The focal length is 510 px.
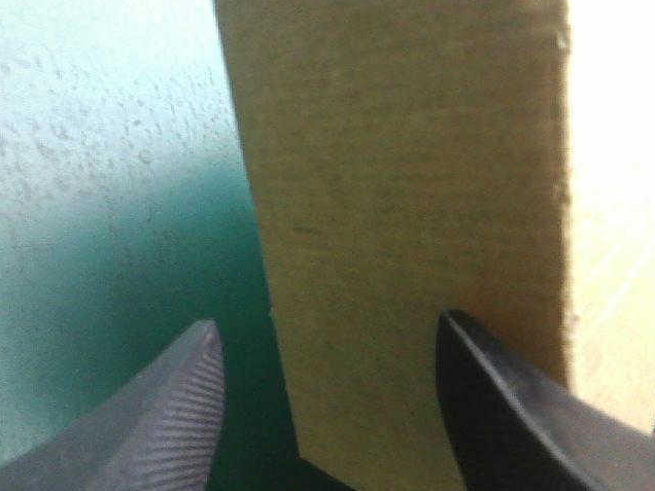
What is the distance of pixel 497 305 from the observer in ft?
0.372

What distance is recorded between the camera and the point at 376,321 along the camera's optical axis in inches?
5.54

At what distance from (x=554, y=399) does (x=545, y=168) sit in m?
0.042

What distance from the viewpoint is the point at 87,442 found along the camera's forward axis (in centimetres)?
7.2

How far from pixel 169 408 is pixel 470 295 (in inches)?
2.69

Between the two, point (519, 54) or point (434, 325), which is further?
point (434, 325)

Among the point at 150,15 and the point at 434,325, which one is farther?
the point at 150,15

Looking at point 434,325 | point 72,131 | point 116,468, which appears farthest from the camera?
point 72,131

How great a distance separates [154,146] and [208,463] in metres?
0.206

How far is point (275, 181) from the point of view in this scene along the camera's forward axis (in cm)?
14.9

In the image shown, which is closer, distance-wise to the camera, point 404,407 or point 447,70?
point 447,70

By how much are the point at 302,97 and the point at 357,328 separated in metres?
0.066

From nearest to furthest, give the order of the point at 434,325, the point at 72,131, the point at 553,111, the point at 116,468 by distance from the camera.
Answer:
the point at 116,468 < the point at 553,111 < the point at 434,325 < the point at 72,131

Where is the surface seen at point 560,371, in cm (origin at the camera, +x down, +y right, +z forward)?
(2.6, 4.8, 10.9)

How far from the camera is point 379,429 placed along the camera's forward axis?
0.155 meters

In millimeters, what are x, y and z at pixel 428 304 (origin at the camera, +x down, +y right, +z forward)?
(14, 25, 126)

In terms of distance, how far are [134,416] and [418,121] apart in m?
0.079

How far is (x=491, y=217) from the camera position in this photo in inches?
4.22

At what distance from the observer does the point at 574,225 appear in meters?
0.099

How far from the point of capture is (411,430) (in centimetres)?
14.6

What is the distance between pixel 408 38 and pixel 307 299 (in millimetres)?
83

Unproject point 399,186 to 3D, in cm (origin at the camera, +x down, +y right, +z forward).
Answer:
(-1.4, 1.7, 12.0)

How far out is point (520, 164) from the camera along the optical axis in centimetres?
9.9
